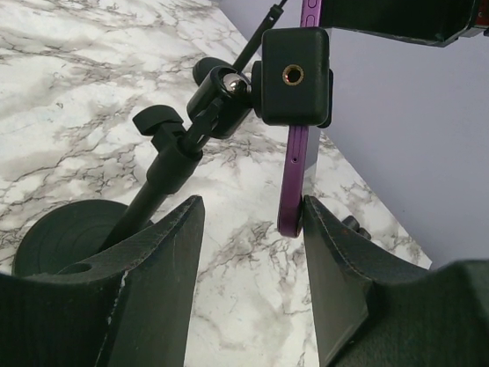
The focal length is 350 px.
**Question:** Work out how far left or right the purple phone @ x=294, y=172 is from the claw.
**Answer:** Right by 17 mm.

